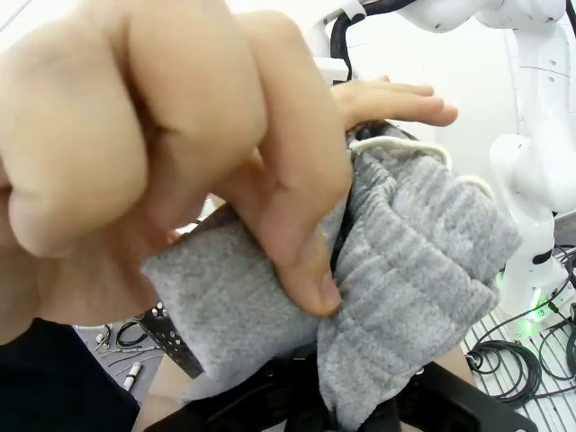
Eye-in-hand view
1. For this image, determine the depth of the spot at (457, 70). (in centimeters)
Close to 144 cm.
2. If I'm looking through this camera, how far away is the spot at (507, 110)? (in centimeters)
Roughly 147 cm from the viewpoint.
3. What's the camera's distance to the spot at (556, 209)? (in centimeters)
Its depth is about 44 cm.
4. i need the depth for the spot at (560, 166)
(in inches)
Somewhere near 16 in.
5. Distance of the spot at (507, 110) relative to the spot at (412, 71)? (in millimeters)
That's roughly 609 mm.
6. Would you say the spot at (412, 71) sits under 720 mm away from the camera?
No.
